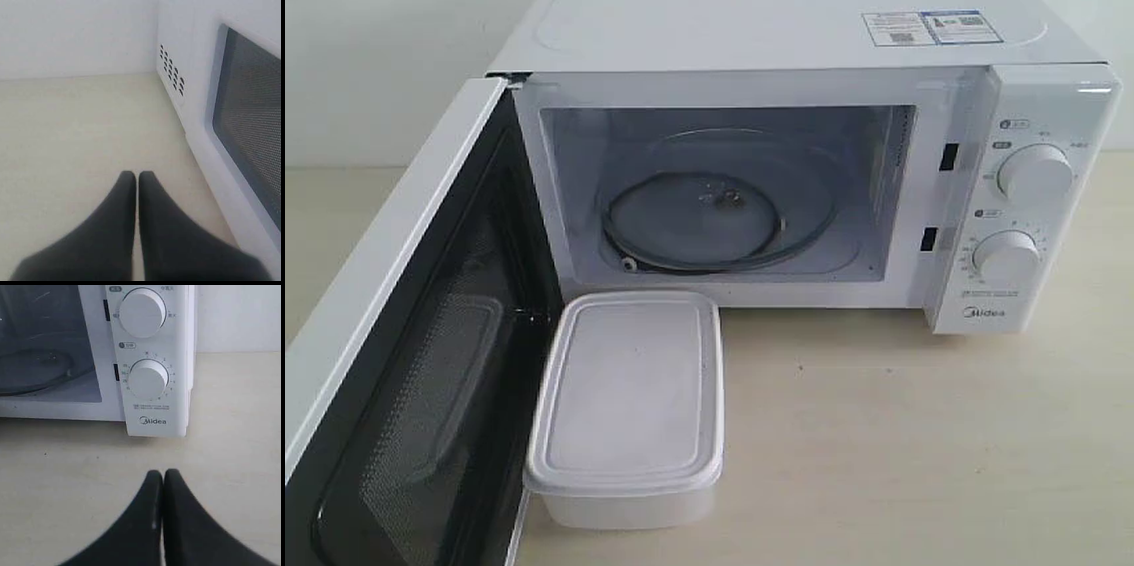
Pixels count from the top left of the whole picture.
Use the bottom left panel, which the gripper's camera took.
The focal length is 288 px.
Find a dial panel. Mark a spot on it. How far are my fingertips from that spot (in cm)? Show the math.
Where the fingertips would meet: at (163, 489), depth ≈ 12.0 cm
Dial panel: at (147, 379), depth ≈ 33.2 cm
Forward = object depth − fingertip depth = 33.2 − 12.0 = 21.2 cm
Right of the fingertips ≈ -1.9 cm
Down from the fingertips ≈ -7.1 cm
Total distance = √(forward² + right² + down²) = √(21.2² + (-1.9)² + (-7.1)²) = 22.4 cm
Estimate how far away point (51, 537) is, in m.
0.303
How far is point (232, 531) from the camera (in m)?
0.299
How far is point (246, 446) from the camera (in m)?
0.406
